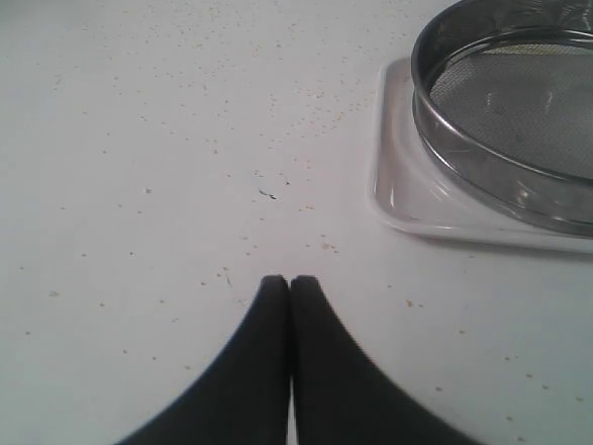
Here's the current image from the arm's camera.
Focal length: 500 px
the tray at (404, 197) forward offset from the fingertips along the gripper's pointing direction (cm): 19.2
the tray left or right of hand: right
